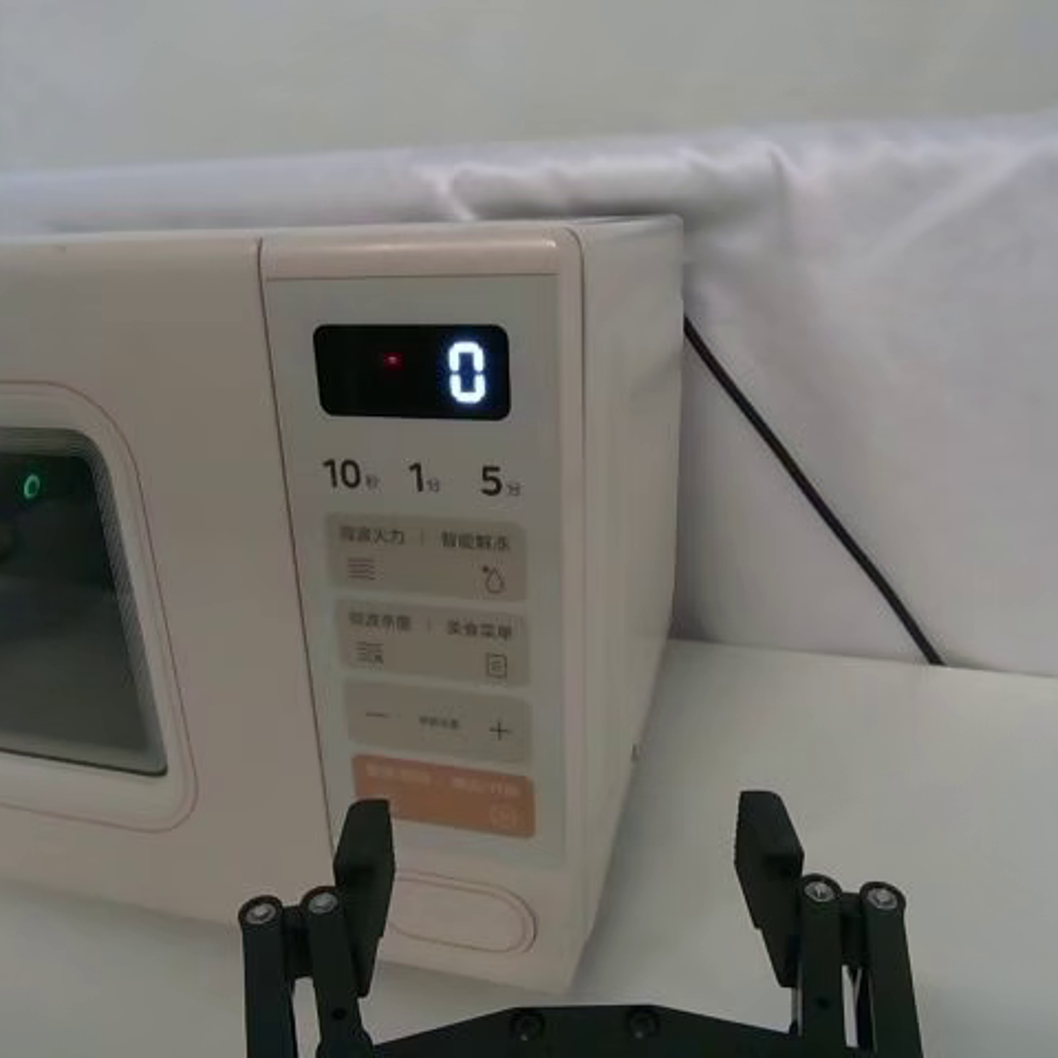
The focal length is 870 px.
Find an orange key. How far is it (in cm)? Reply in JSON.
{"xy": [455, 801], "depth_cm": 26.7}
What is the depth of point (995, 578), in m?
0.488
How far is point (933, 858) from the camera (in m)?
0.364
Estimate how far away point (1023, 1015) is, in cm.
29.1
